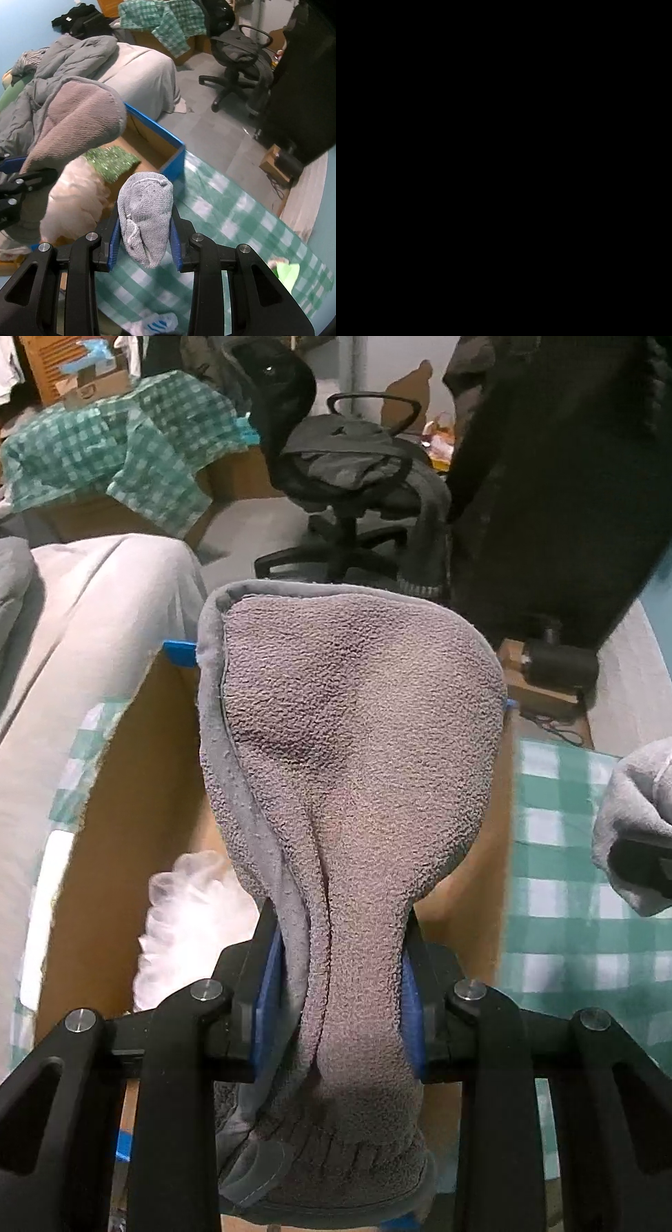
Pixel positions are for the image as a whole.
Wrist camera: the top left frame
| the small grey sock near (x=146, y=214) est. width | 3 cm. |
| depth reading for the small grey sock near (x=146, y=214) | 9 cm. |
